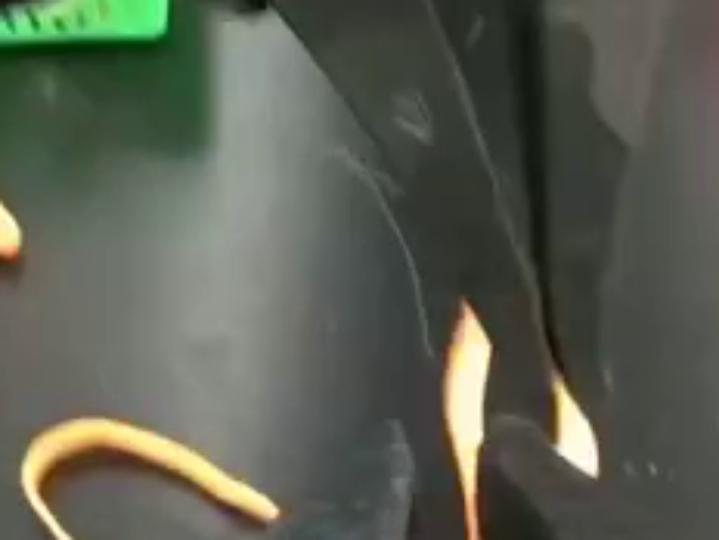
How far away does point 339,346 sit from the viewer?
23.4cm

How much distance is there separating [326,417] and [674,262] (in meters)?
0.100

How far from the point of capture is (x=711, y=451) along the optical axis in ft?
0.712

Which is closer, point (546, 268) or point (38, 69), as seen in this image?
point (546, 268)

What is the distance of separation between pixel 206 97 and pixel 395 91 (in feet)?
0.595

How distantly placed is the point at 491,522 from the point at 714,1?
0.295 m

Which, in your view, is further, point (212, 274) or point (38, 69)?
point (38, 69)

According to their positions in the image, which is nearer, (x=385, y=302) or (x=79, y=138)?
(x=385, y=302)

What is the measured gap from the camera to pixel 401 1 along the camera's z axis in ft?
0.397

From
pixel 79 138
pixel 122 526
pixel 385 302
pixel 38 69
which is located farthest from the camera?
pixel 38 69

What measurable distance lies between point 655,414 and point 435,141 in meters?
0.122

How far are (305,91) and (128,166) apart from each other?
58mm

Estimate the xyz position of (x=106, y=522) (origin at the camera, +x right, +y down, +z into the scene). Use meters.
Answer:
(-0.051, 0.051, 0.200)

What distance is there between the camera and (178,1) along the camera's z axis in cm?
33.3

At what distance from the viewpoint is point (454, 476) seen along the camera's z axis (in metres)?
0.211

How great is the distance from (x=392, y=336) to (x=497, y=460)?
0.145 m

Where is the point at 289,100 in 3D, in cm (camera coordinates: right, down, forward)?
(-2.0, -4.9, 29.8)

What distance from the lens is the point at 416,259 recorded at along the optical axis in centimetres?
25.4

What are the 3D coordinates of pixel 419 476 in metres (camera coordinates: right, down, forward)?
(0.013, 0.043, 0.211)

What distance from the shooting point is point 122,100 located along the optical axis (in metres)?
0.295

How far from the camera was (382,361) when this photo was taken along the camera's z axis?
0.232 meters

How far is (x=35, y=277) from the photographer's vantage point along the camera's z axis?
0.246 meters

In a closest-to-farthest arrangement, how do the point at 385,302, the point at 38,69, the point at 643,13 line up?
the point at 643,13 → the point at 385,302 → the point at 38,69
